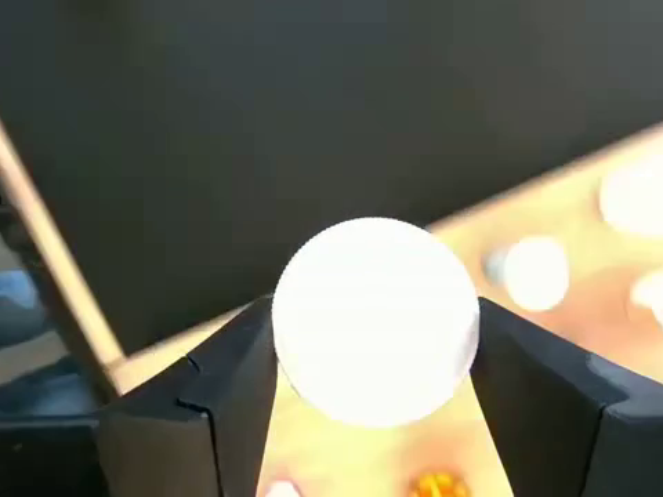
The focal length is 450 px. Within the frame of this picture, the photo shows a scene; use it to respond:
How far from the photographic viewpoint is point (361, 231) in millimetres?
101

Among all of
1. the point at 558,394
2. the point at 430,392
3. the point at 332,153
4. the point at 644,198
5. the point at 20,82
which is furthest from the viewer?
the point at 20,82

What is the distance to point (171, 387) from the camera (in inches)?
2.60

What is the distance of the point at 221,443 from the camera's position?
0.222 ft

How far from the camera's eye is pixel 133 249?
0.332 m

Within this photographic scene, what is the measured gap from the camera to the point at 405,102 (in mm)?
301

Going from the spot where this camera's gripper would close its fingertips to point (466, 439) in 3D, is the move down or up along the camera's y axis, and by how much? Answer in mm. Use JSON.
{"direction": "down", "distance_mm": 90}

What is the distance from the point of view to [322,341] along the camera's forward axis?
97mm

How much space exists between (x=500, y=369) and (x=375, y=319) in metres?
0.027

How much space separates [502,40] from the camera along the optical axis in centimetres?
29.0

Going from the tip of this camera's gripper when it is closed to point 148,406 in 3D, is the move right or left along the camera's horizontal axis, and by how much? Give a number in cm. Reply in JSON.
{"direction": "left", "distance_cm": 3.7}

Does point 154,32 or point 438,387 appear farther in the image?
point 154,32

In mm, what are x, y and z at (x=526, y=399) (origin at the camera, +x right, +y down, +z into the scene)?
(34, 26, 76)

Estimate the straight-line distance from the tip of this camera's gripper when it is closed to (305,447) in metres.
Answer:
0.190

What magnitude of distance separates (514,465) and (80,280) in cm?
33.9

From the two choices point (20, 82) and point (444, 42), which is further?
point (20, 82)

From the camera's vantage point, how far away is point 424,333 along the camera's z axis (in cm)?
9.6

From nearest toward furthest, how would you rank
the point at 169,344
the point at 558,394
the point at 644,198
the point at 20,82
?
the point at 558,394 → the point at 644,198 → the point at 169,344 → the point at 20,82

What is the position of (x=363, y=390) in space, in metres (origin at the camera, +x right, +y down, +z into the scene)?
(0.007, 0.030, 0.095)

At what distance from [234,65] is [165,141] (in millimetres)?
73

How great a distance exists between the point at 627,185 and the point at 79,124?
1.200 feet

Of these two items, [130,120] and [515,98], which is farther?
[130,120]

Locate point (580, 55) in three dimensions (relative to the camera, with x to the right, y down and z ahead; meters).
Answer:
(0.160, -0.124, 0.283)

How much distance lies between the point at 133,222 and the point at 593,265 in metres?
0.303

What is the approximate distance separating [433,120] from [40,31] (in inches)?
11.81

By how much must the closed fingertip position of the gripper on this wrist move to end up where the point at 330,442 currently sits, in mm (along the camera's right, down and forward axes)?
(-13, 96, 156)

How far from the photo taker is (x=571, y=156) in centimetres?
28.5
